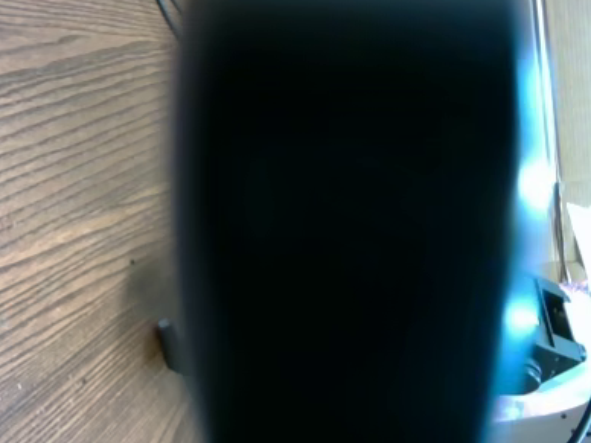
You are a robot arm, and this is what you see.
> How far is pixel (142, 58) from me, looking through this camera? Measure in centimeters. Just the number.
43.4
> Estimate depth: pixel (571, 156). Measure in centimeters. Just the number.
92.6
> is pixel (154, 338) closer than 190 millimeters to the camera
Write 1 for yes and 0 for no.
0
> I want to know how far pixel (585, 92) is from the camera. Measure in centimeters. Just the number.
89.0
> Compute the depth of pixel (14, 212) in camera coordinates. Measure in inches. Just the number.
11.2
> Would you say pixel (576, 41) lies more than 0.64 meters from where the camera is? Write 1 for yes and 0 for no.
1
